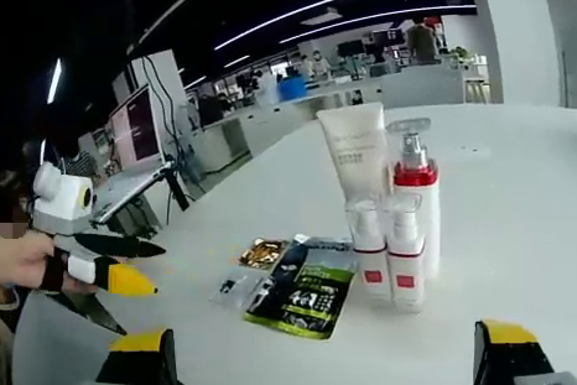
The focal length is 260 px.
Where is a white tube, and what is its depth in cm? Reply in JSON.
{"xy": [354, 130], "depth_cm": 21.9}
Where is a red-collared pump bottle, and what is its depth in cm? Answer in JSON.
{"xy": [415, 167], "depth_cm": 20.6}
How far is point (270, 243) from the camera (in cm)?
41.0
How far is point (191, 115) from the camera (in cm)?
331.7
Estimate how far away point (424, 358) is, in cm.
19.0
